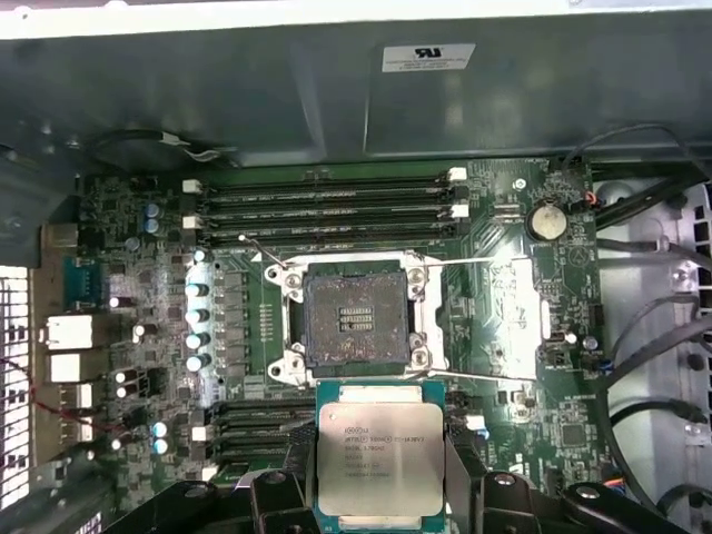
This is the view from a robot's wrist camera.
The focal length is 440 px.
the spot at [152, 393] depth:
9.9 inches
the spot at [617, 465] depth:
9.5 inches
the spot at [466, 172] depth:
10.2 inches
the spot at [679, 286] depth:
10.5 inches
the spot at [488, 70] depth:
6.3 inches
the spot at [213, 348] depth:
10.0 inches
